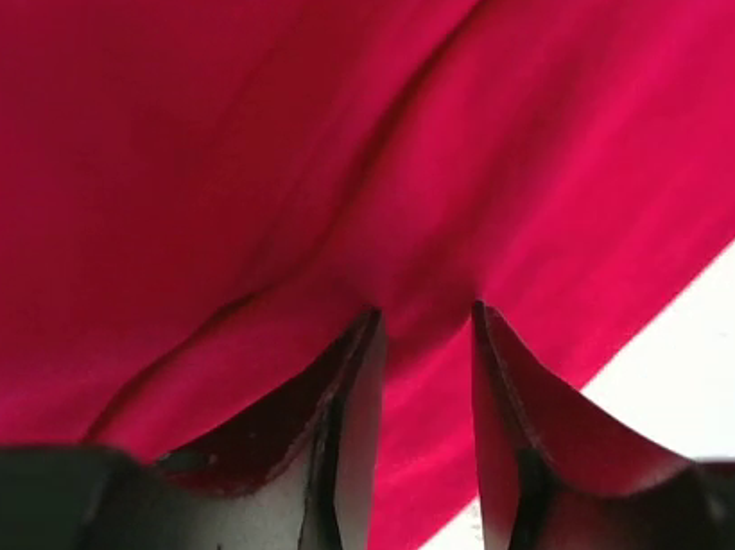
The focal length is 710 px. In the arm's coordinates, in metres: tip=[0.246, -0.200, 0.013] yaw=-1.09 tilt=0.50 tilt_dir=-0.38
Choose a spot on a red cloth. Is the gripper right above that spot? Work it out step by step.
Red cloth: pixel (212, 81)
Spot straight below the gripper: (412, 313)
Error right in the picture ≈ -0.033 m
Error up in the picture ≈ 0.056 m
Picture right, in the arm's axes = (cos(yaw), sin(yaw)) = (cos(-1.09), sin(-1.09)) = (0.462, -0.887)
Picture up, in the arm's axes = (-sin(yaw), cos(yaw)) = (0.887, 0.462)
Move = error right · picture right + error up · picture up = -0.033 · (0.462, -0.887) + 0.056 · (0.887, 0.462) = (0.034, 0.055) m
New position = tip + move = (0.246, -0.200) + (0.034, 0.055) = (0.280, -0.145) m
Distance to move = √(0.034² + 0.055²) = 0.065 m
Lined up (within 0.02 m)? 0.065 ≥ 0.02, so no
